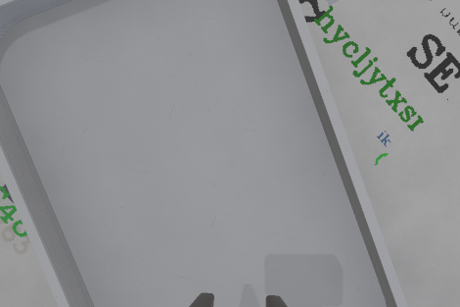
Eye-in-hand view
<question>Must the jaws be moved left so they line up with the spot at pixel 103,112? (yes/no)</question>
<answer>yes</answer>
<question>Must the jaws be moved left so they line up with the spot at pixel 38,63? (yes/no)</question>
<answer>yes</answer>
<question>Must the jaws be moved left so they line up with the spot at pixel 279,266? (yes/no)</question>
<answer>no</answer>
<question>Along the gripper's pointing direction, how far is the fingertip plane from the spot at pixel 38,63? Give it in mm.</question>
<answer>115 millimeters</answer>
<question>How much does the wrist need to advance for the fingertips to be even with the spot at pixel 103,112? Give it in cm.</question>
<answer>11.5 centimeters</answer>
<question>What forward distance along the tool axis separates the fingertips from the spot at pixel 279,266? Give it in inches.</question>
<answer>4.5 inches</answer>
